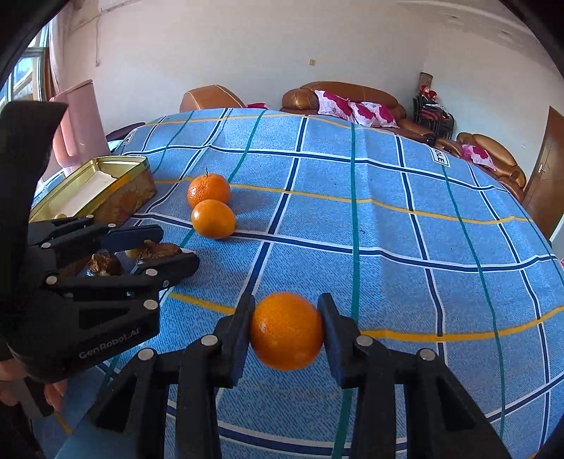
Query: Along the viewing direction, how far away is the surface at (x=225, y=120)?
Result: around 13.0 in
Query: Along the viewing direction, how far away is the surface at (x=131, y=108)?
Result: around 61.5 in
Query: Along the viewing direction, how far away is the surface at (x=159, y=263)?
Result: around 4.7 in
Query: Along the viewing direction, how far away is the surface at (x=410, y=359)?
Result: around 2.6 in
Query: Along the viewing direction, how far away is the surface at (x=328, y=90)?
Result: around 83.4 in
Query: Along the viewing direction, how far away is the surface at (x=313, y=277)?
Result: around 6.5 in
